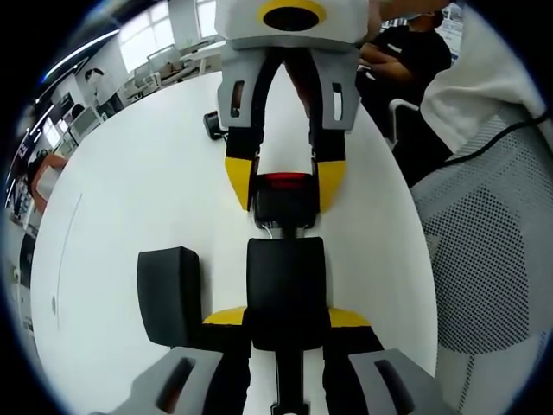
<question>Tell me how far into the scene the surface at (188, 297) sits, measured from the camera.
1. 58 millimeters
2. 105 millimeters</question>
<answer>2</answer>
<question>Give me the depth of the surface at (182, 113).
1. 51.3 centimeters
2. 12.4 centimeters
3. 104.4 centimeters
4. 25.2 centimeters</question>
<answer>4</answer>
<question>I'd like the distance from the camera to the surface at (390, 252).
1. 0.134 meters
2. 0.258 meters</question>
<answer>1</answer>
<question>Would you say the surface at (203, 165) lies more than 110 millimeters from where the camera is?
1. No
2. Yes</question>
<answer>2</answer>
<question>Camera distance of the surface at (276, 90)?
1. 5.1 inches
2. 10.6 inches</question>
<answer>2</answer>
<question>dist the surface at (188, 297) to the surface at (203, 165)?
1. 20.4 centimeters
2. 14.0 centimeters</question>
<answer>2</answer>
